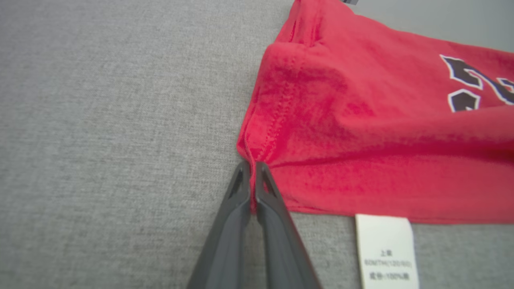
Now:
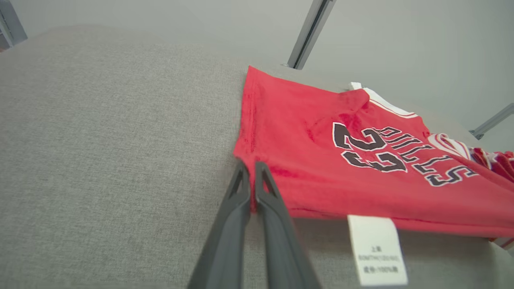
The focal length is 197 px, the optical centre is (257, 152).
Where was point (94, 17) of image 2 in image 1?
out of view
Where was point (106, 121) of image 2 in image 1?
[94, 121]
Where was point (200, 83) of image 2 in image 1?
[252, 31]
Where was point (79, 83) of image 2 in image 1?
[43, 49]
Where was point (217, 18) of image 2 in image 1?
out of view
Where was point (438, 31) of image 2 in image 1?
out of view
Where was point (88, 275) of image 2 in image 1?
out of view
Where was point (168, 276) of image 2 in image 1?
out of view
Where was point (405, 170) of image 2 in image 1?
out of view
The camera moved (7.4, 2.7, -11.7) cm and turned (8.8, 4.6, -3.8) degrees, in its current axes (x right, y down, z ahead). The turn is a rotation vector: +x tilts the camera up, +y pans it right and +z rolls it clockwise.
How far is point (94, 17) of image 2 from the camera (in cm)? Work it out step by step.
Same point in image 1: out of view, so can't triangulate
Depth ≈ 62.3 cm
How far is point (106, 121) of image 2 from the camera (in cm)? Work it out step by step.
Same point in image 1: (94, 121)
Lens distortion: small
Without the rotation = (94, 121) rotated by (-8.8, -4.6, 3.8) degrees = (70, 139)
Shift in x = 70 - 106 = -36 px
Pixels from centre = 70 - 257 = -187 px
Depth = (focal length × move right - pixels from centre × move ahead) / shift = (197 × 7.4 - (-187) × (-11.7)) / (-36) = (1457.8 - 2187.9) / (-36) = -730.1 / (-36) = 20.3 cm
